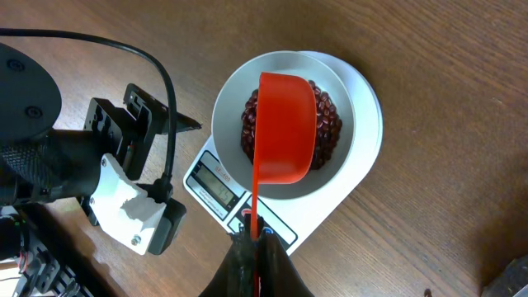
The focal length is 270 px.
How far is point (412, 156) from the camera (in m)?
0.261
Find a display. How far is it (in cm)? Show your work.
Position in the image: (213, 184)
Edge pixels: (199, 170), (230, 201)
Size in pixels = √((230 − 199)² + (201 − 170)²) = 44 px
Physical size ≈ 5.2 cm
Depth = focal length × physical size / size in pixels = 270 × 5.2 / 44 = 31.9 cm
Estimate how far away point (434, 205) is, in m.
0.256
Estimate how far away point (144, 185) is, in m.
0.218
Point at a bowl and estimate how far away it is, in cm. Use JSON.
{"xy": [285, 62], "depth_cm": 22.0}
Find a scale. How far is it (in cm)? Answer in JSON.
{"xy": [292, 215], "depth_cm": 27.9}
